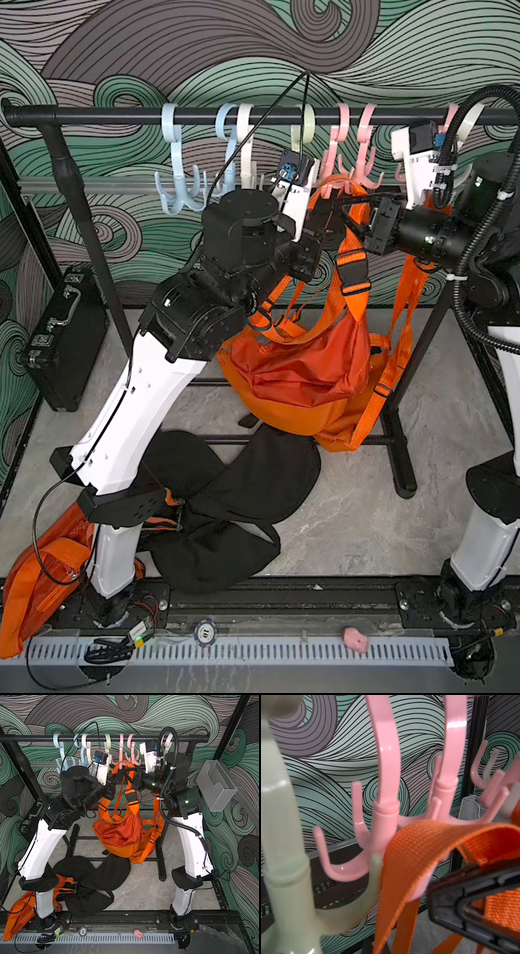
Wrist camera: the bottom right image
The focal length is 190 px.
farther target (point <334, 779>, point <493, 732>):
Point <493, 732>.
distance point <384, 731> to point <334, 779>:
433 mm.
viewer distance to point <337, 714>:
436 mm.
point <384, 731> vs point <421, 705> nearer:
Point <384, 731>.
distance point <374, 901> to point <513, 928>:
66 mm.
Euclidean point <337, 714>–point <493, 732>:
466 mm.
